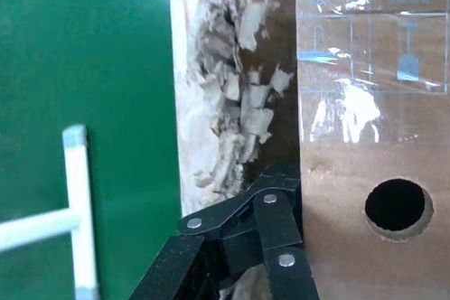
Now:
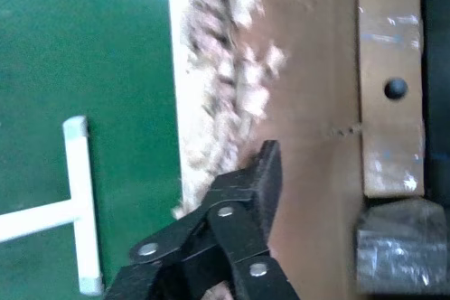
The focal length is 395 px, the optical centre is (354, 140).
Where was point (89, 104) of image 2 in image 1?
[87, 114]
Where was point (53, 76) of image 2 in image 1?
[53, 86]
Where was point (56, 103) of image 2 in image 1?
[55, 112]
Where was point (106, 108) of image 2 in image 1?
[105, 119]
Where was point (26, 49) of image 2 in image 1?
[26, 58]
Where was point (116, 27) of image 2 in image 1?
[116, 38]
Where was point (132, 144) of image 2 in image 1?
[130, 154]
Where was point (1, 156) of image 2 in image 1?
out of view
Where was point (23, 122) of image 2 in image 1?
[22, 131]
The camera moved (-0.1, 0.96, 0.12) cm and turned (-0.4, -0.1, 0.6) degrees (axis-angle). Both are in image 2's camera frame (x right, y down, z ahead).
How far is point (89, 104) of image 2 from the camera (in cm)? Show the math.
In image 1: (87, 114)
Lens distortion: small
Corrected for the turn = (87, 114) rotated by (0.4, 0.1, -0.6) degrees = (88, 114)
Parallax in y = 114 - 104 = 10 px
Pixels from centre = 114 - 140 = -26 px
Depth = (focal length * move down - pixels from centre * move ahead) / parallax = (395 * 0.96 - (-26) * 0.12) / 10 = (379.2 - (-3.12)) / 10 = 382.32 / 10 = 38.2 cm
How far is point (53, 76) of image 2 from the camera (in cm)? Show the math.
In image 1: (53, 86)
Lens distortion: small
Corrected for the turn = (53, 86) rotated by (0.4, 0.1, -0.6) degrees = (53, 86)
Parallax in y = 86 - 76 = 10 px
Pixels from centre = 86 - 140 = -54 px
Depth = (focal length * move down - pixels from centre * move ahead) / parallax = (395 * 0.96 - (-54) * 0.12) / 10 = (379.2 - (-6.48)) / 10 = 385.68 / 10 = 38.6 cm
